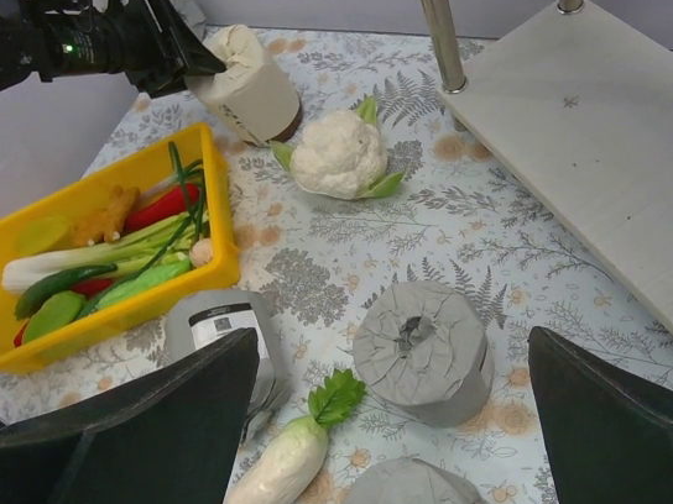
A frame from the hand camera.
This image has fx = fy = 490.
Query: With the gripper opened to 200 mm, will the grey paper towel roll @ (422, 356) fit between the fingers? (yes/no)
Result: Yes
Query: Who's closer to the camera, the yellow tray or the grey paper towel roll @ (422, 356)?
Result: The grey paper towel roll
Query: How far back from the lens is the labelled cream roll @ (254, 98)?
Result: 623 mm
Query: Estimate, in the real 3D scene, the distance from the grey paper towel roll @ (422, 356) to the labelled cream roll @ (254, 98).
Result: 433 mm
